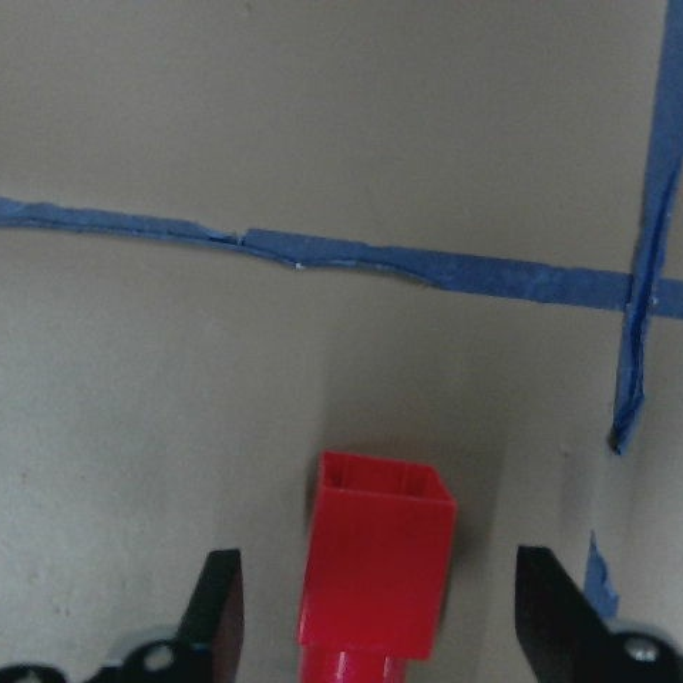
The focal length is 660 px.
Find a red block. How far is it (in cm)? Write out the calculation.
Location: (379, 571)
Edges: (306, 565), (447, 584)
Size in pixels = √((447 - 306)² + (584 - 565)²) = 142 px
True size ≈ 3.2 cm
Depth = focal length × true size / size in pixels = 660 × 3.2 / 142 = 14.9 cm
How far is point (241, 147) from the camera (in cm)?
17.1
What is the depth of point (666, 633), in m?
0.182
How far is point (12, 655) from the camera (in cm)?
18.0
